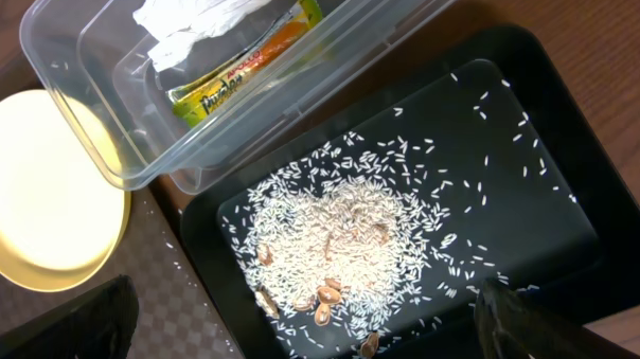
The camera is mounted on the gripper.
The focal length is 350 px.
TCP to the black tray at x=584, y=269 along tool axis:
12 centimeters
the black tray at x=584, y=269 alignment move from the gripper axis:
right 19 centimeters, down 8 centimeters
